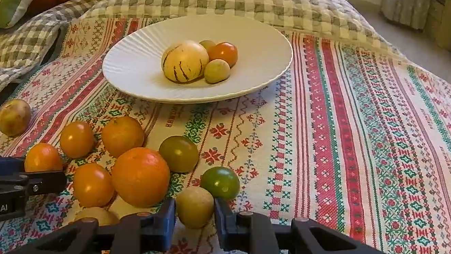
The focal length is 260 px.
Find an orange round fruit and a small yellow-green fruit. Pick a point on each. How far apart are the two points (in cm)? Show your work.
Orange round fruit: pixel (140, 174), depth ≈ 17.0 cm
Small yellow-green fruit: pixel (217, 69), depth ≈ 26.2 cm
Offset in the image plane ≈ 11.8 cm
Depth offset = 26.2 − 17.0 = 9.2 cm
Total distance = √(offset in the image plane² + depth offset²) = √(11.8² + 9.2²) = 15.0 cm
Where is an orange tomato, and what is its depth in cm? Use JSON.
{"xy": [92, 183], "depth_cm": 17.6}
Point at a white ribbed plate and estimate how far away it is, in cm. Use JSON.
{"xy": [132, 69], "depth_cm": 28.0}
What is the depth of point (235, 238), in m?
0.095
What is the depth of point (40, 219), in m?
0.182
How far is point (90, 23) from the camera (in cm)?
39.7
